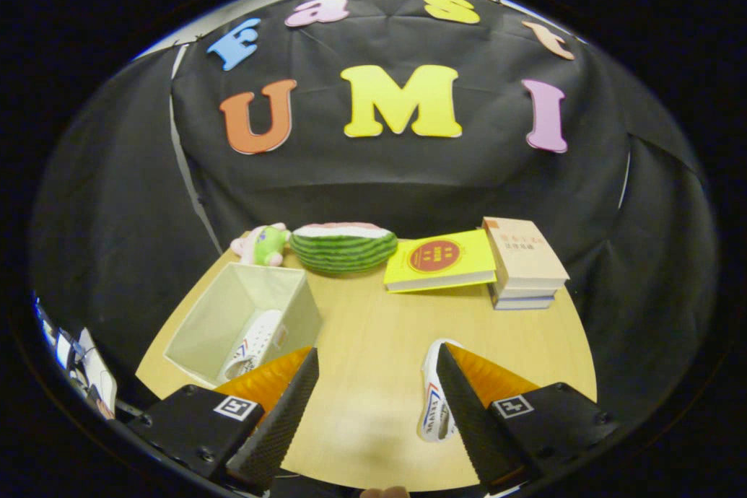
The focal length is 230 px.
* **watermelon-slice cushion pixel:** x=343, y=247
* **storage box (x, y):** x=211, y=312
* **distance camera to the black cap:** not in this picture
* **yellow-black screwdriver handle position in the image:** no yellow-black screwdriver handle in view
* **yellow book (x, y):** x=442, y=260
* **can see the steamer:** false
